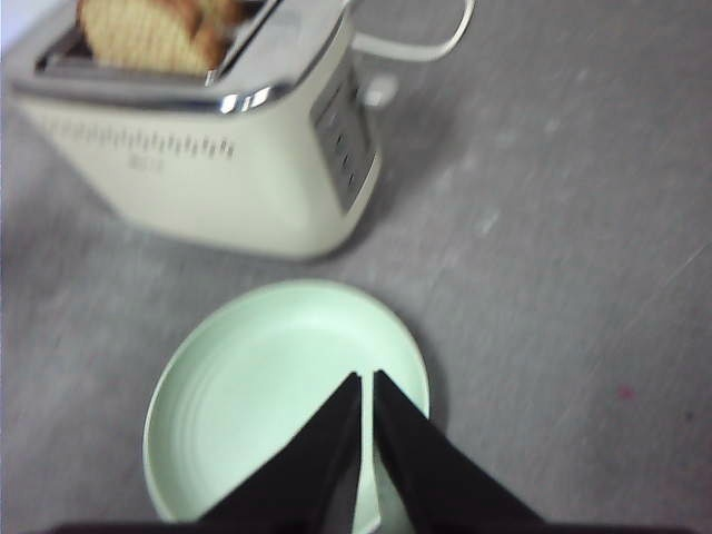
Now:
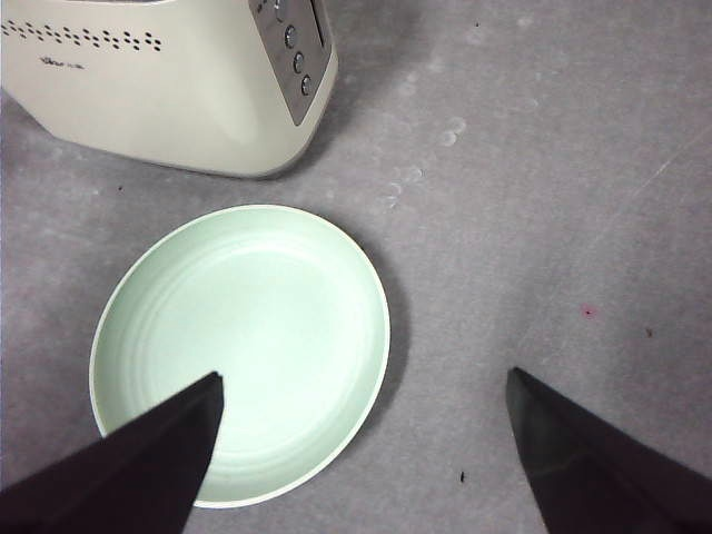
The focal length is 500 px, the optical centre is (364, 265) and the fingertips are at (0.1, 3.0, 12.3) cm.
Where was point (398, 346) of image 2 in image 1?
[437, 419]
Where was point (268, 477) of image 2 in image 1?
out of view
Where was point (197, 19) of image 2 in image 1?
[265, 133]
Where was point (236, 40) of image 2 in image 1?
[296, 149]
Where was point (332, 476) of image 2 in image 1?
out of view
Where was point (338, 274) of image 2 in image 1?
[380, 348]
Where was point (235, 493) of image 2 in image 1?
out of view
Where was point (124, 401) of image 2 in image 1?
[173, 461]
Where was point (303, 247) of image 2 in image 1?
[346, 323]
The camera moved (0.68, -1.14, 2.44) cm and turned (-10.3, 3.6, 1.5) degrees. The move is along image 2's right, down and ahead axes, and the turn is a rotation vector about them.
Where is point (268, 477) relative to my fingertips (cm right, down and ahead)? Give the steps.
Match in image 1: out of view, so can't triangulate
Estimated depth ≈ 29.8 cm
Right of the camera = (x - centre x) · depth / focal length = (268 - 364) · 29.8 / 500 = -5.7 cm
Down from the camera = (y - centre y) · depth / focal length = (477 - 265) · 29.8 / 500 = 12.6 cm
From the fingertips = (right, down, depth) - fingertips = (-5.7, 12.6, 29.8) - (0.1, 3.0, 12.3) = (-5.8, 9.6, 17.5) cm
If I closed now, would that point be between the fingertips? no
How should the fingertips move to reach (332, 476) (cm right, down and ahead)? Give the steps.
Match in image 1: out of view, so can't triangulate
Estimated depth ≈ 30.8 cm
Right of the camera = (x - centre x) · depth / focal length = (332 - 364) · 30.8 / 500 = -2.0 cm
Down from the camera = (y - centre y) · depth / focal length = (476 - 265) · 30.8 / 500 = 13.0 cm
From the fingertips = (right, down, depth) - fingertips = (-2.0, 13.0, 30.8) - (0.1, 3.0, 12.3) = (-2.1, 10.0, 18.5) cm
If I closed now, would that point be between the fingertips? no
